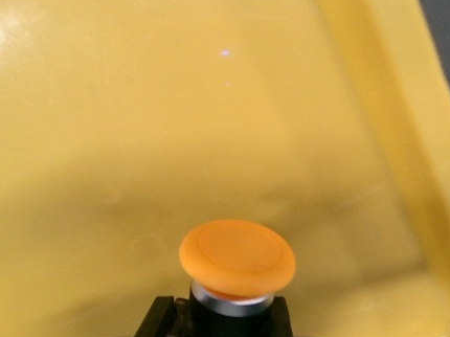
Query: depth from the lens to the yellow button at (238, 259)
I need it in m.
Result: 0.135 m
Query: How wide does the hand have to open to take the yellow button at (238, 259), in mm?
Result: 38 mm
